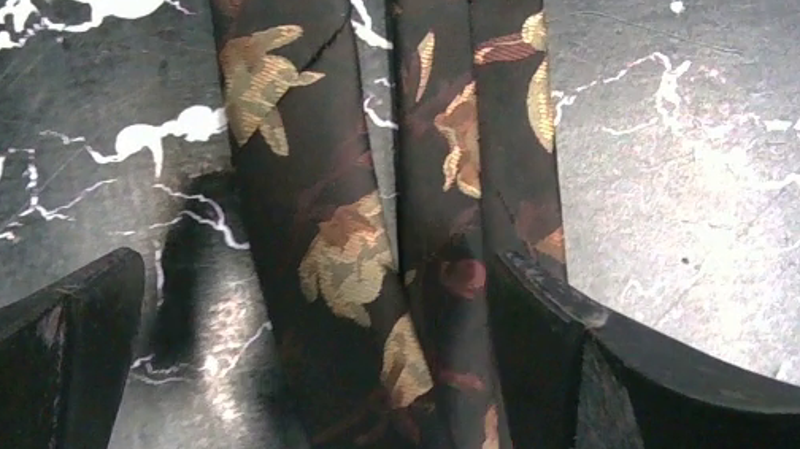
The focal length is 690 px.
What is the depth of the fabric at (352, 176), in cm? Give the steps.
Real span ≈ 7.5 cm
Edge pixels: (242, 190), (553, 152)
Span in pixels = √((553 − 242)² + (190 − 152)²) = 313 px
Distance = focal length × real span ÷ span in pixels = 690 × 7.5 ÷ 313 = 16.5 cm
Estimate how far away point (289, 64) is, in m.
0.160
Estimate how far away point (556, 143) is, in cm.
16.6
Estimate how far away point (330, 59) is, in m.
0.162
